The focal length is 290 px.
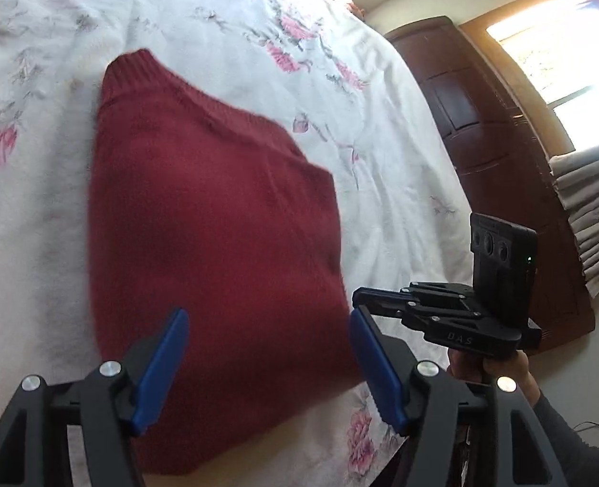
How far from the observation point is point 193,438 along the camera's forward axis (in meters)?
0.130

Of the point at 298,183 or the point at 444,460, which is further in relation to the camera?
the point at 298,183

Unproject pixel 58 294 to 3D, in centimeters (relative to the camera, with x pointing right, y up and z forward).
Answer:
(-13.3, -3.0, 12.2)

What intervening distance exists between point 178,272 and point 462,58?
168.9 centimetres

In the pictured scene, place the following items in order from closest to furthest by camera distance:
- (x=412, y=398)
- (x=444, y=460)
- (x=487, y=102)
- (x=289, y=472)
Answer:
(x=444, y=460)
(x=412, y=398)
(x=289, y=472)
(x=487, y=102)

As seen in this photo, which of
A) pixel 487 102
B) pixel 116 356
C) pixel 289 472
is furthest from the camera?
pixel 487 102

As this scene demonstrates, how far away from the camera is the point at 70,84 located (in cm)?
15.8

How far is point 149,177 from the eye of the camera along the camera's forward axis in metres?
0.154

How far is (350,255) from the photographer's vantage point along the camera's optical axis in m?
0.373

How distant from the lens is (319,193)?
28.4cm

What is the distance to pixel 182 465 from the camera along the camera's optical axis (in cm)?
12.1

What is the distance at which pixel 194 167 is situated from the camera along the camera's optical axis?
0.591 ft

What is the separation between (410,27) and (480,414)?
1.922 meters

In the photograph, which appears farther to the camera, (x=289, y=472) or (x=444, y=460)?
(x=289, y=472)

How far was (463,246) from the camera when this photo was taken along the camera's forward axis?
0.756 m

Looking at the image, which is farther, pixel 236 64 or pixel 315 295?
pixel 236 64

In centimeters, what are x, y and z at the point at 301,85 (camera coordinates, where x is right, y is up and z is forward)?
(0.9, 29.0, 48.8)

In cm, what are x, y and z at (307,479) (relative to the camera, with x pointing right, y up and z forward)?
(1.4, -22.2, 21.2)

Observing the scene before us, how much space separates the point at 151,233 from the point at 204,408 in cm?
10.2

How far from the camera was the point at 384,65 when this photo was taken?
95.7cm

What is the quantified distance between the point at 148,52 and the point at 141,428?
0.864 ft

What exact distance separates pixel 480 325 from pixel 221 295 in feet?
0.578

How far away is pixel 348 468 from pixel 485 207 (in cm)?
110.7
